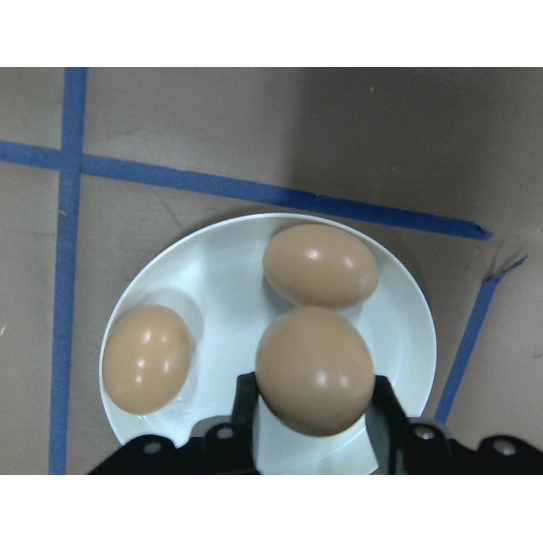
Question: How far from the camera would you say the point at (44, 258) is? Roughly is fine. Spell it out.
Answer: eight inches

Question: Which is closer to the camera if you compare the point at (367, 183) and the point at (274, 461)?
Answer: the point at (367, 183)

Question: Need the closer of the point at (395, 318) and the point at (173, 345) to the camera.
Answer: the point at (173, 345)

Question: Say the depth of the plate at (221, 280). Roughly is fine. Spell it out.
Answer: eight inches

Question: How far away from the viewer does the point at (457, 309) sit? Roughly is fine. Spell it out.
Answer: nine inches

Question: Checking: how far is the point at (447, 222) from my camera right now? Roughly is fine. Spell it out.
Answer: eight inches

